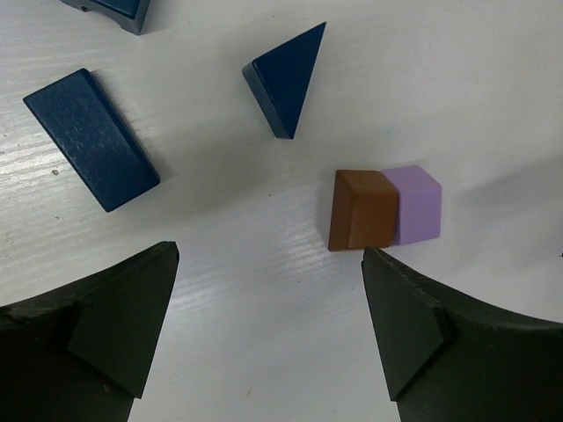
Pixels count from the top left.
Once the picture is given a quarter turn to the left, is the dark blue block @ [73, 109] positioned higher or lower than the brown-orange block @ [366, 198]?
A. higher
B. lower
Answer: B
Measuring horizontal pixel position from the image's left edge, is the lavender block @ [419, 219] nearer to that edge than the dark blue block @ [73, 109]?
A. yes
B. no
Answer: B
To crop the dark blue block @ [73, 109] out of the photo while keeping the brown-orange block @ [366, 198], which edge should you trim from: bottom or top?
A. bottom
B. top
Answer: B
